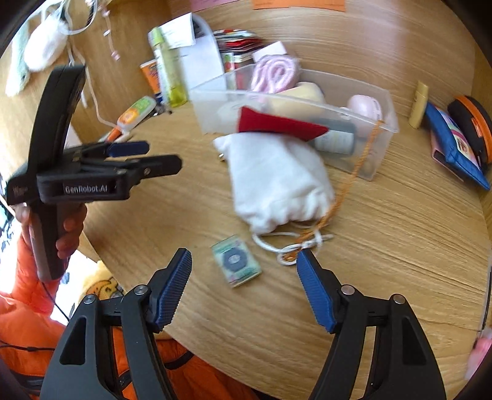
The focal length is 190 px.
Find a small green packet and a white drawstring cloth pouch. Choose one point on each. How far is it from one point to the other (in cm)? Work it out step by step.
Small green packet: at (236, 261), depth ≈ 13.5 cm
White drawstring cloth pouch: at (277, 182), depth ≈ 14.0 cm
Offset in the image plane ≈ 6.6 cm
Depth offset = 14.0 - 13.5 = 0.5 cm
Straight-line distance = √(offset in the image plane² + depth offset²) = √(6.6² + 0.5²) = 6.6 cm
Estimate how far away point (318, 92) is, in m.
0.19
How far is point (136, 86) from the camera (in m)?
0.36
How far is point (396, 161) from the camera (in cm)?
19.3
